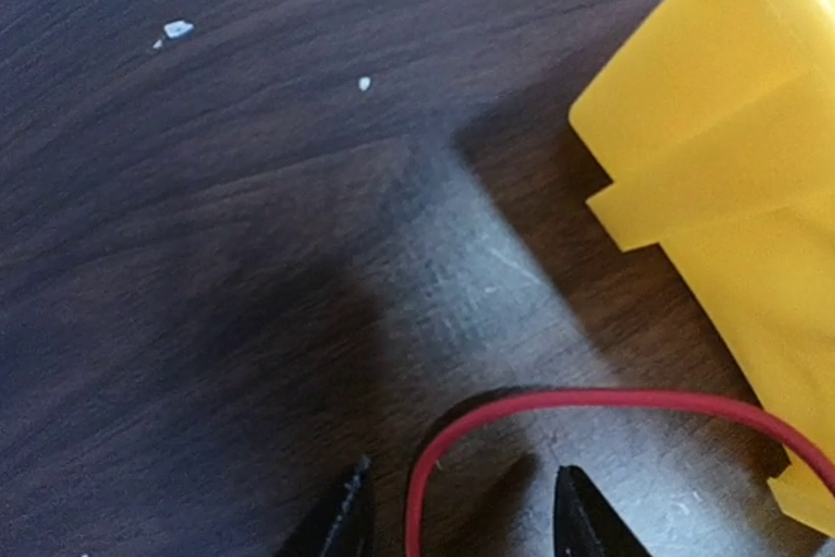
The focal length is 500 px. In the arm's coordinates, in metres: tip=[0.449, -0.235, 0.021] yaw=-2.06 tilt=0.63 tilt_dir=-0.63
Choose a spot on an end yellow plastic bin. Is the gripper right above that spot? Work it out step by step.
End yellow plastic bin: pixel (753, 125)
Going straight down, the gripper lands at: (459, 477)
Error right in the picture ≈ 0.033 m
Error up in the picture ≈ 0.058 m
Picture right, in the arm's axes = (cos(yaw), sin(yaw)) = (cos(-2.06), sin(-2.06)) = (-0.470, -0.883)
Picture up, in the arm's axes = (-sin(yaw), cos(yaw)) = (0.883, -0.470)
Move = error right × picture right + error up × picture up = 0.033 × (-0.470, -0.883) + 0.058 × (0.883, -0.470) = (0.036, -0.056) m
New position = tip + move = (0.449, -0.235) + (0.036, -0.056) = (0.485, -0.291) m
Length of the move = √(0.036² + (-0.056)²) = 0.067 m
Lined up (within 0.02 m)? 0.067 ≥ 0.02, so no
